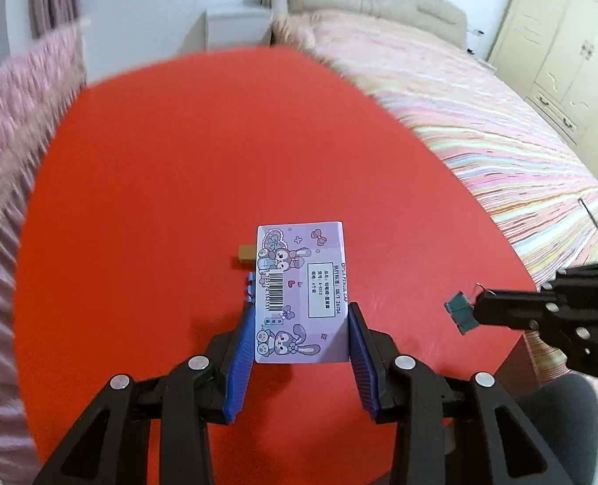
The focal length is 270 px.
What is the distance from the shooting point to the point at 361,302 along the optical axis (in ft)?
0.652

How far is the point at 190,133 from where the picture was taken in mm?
291

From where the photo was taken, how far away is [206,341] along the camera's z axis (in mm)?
167

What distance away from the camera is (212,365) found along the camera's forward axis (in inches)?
2.96

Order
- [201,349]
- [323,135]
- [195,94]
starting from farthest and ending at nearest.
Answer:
[195,94] → [323,135] → [201,349]

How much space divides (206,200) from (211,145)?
85 millimetres

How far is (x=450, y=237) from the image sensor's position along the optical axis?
252mm

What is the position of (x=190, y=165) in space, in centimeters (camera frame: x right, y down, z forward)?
(-11.3, -8.1, 25.9)

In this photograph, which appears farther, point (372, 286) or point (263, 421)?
point (372, 286)

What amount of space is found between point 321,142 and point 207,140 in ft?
0.442

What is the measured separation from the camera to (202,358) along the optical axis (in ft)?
0.256

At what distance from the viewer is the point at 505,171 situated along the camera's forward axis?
471 millimetres

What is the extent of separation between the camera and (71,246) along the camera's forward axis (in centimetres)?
18.7

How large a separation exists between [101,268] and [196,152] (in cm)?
15.9

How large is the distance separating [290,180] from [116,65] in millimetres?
1809

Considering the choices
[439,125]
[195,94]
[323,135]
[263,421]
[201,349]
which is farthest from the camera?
[439,125]

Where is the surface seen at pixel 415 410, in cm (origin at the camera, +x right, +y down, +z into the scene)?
(3.0, 4.3, 5.6)

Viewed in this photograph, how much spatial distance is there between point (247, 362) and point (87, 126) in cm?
42.7

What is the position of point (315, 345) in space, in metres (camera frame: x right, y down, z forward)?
(0.007, 0.045, 0.113)

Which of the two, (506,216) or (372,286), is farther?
(506,216)

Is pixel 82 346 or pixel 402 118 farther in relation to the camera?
pixel 402 118

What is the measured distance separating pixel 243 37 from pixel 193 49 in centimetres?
45.3

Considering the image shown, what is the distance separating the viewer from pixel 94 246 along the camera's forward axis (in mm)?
191
